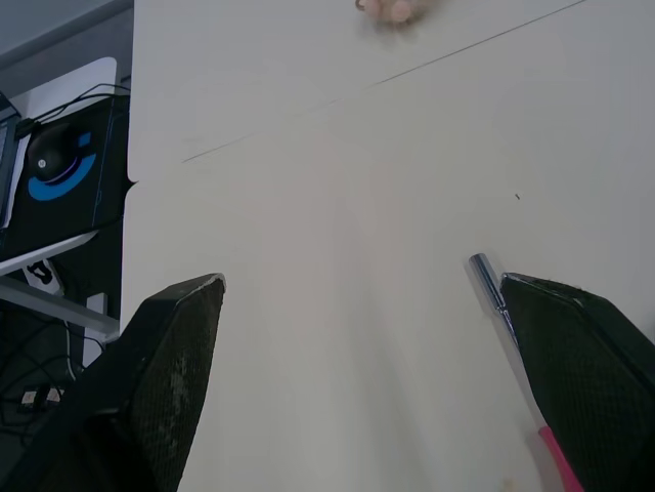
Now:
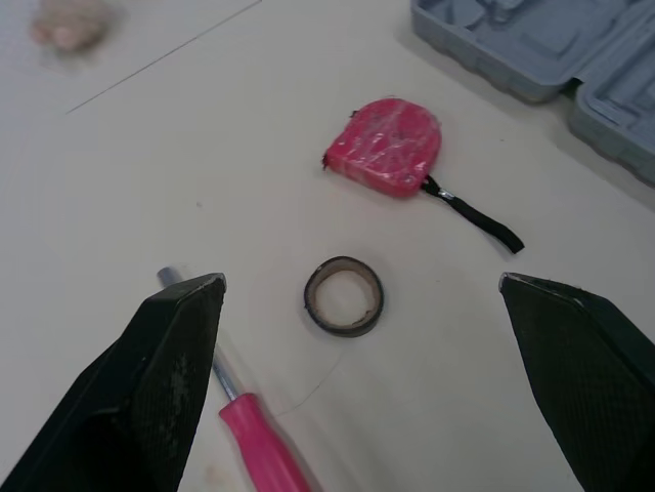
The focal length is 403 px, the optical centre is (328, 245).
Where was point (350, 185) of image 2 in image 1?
out of view
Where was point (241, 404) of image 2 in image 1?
hidden
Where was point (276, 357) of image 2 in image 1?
hidden
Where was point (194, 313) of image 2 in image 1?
on the gripper
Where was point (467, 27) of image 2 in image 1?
out of view
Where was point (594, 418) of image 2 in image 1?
on the gripper
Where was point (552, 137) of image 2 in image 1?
out of view
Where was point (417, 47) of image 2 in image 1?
out of view
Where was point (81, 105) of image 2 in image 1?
[396, 77]
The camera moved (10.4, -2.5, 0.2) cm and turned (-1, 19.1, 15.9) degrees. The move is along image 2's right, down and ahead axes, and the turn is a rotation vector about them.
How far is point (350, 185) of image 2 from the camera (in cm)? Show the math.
Match in image 1: out of view, so can't triangulate
Estimated depth ≈ 25.0 cm
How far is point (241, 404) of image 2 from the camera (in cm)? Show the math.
Match in image 1: hidden, so can't triangulate
Estimated depth ≈ 19.8 cm
